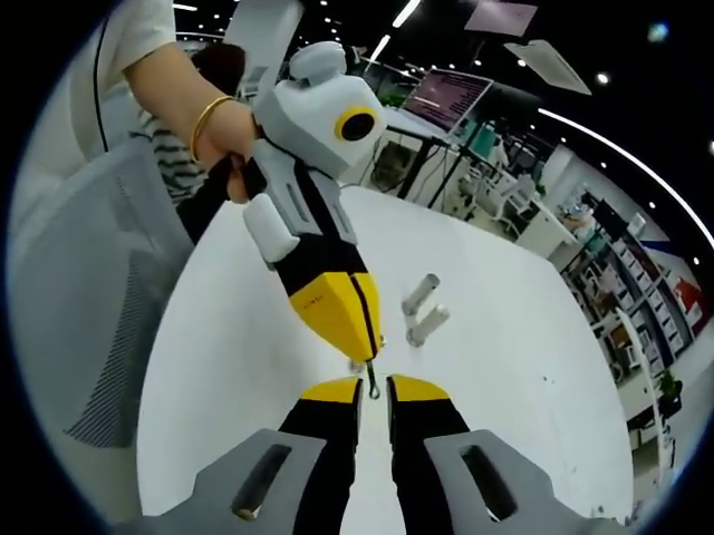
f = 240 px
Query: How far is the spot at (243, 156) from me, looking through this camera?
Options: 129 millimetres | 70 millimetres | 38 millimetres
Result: 129 millimetres
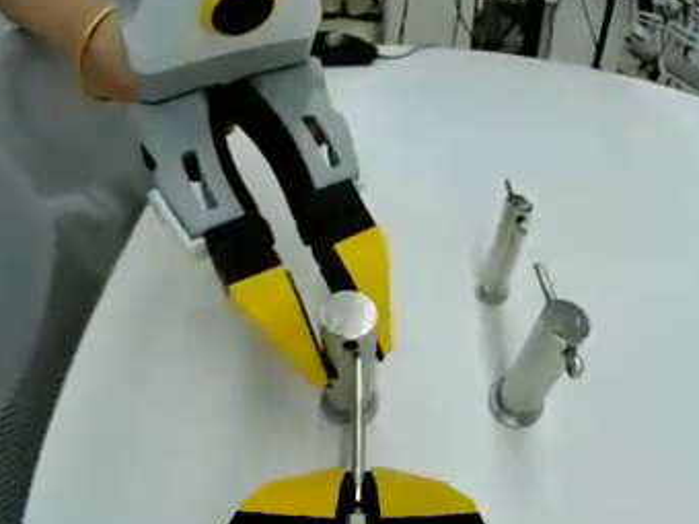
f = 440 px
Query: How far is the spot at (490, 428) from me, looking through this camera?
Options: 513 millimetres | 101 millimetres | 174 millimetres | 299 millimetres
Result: 174 millimetres
